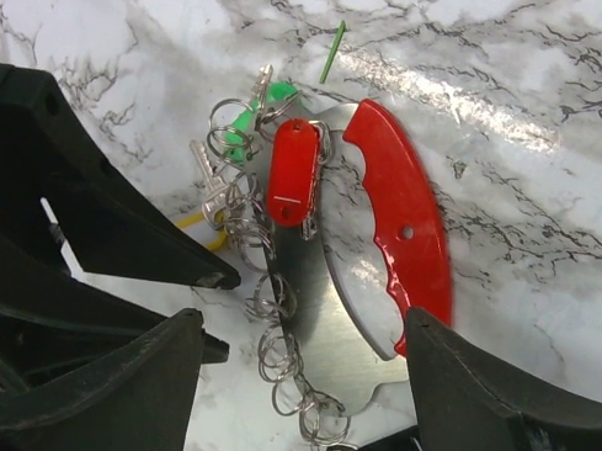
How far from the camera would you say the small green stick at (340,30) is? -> 21.5 centimetres
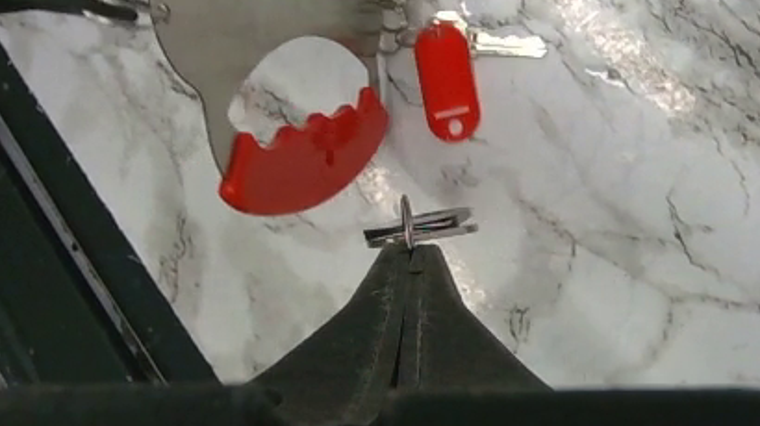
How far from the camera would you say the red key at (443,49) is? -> 28.1 centimetres
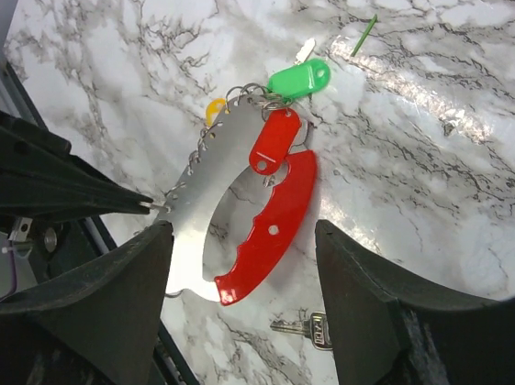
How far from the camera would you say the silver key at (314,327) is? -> 24.1 centimetres
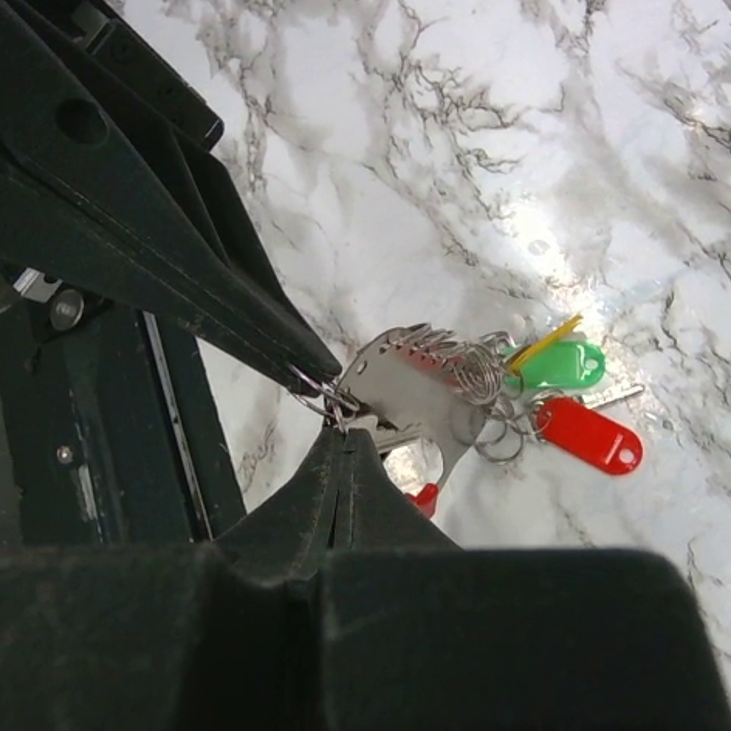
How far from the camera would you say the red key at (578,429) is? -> 27.4 centimetres
